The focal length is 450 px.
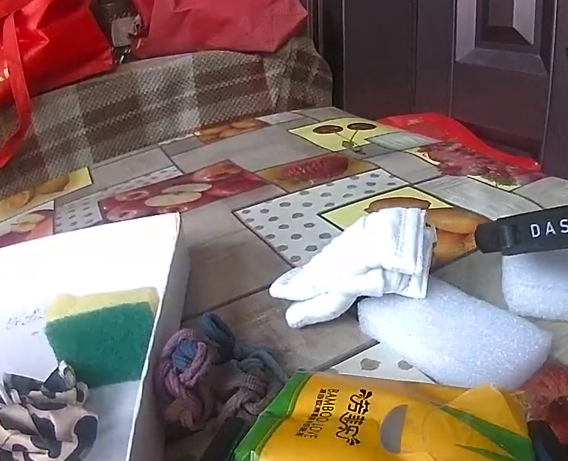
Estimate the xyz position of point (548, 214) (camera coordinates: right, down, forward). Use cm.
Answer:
(11.3, -1.1, 17.3)

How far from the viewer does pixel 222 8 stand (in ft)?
2.29

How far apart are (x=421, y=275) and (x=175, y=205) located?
0.28 metres

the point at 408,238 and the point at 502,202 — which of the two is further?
the point at 502,202

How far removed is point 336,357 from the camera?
0.22 meters

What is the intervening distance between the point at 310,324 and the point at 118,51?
2.661ft

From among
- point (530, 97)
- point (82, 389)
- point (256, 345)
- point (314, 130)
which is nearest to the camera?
point (82, 389)

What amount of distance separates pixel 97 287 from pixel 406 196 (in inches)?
10.47

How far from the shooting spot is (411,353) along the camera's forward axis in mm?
204

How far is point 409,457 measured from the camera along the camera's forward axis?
0.09 metres

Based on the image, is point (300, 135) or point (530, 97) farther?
point (530, 97)

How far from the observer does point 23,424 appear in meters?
0.15

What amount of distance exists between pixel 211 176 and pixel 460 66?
0.57 m

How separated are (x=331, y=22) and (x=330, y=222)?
0.63 m

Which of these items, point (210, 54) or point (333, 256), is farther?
point (210, 54)

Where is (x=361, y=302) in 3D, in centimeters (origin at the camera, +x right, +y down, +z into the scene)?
(4.0, 3.7, 23.2)

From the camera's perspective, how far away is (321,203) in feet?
1.30

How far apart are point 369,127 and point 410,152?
0.12 meters

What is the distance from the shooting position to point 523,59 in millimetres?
664

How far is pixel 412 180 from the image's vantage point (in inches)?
16.84

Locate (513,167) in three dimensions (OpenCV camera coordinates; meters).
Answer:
(0.235, -0.074, 0.431)

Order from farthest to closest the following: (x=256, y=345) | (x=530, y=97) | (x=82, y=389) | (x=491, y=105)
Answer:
(x=491, y=105) → (x=530, y=97) → (x=256, y=345) → (x=82, y=389)

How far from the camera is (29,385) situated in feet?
0.59
